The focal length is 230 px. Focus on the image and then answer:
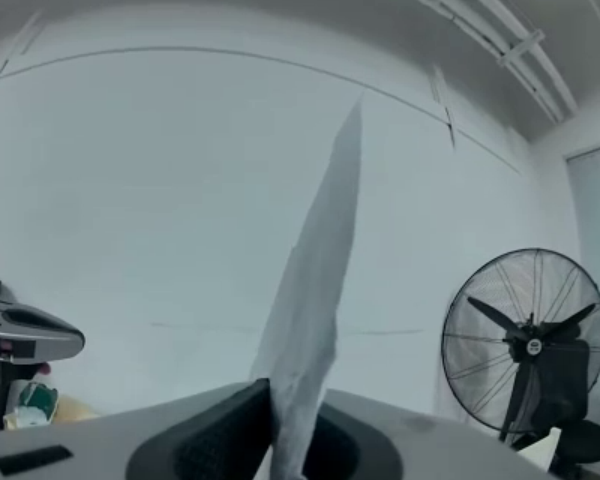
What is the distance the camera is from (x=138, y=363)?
524mm

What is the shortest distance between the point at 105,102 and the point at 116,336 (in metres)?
0.858

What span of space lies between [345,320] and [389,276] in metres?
0.242

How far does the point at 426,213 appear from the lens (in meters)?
0.954

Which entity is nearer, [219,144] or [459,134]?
[219,144]

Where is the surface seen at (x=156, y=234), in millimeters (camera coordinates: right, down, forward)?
(-437, -27, 618)

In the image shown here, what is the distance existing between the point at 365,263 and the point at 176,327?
26.51 inches

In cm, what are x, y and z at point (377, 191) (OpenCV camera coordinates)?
(30.3, -19.4, 88.7)

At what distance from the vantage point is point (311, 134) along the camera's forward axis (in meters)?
0.846

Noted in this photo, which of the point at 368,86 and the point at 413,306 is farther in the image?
the point at 368,86

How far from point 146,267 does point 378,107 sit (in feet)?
3.794

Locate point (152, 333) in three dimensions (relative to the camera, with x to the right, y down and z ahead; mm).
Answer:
(-444, 275, 558)

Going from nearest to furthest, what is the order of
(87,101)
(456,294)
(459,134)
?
(87,101) → (456,294) → (459,134)

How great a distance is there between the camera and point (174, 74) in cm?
72.6

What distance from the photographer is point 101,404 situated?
0.447m

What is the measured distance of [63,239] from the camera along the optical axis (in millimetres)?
515

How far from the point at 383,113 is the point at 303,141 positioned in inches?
18.22

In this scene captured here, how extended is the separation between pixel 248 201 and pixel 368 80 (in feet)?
2.857

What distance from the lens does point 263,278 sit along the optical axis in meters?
0.694

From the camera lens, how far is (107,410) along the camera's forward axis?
448mm

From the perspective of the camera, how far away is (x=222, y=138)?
0.737 meters

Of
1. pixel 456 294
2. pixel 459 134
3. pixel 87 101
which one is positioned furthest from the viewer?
pixel 459 134

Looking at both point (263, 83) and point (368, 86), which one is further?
point (368, 86)
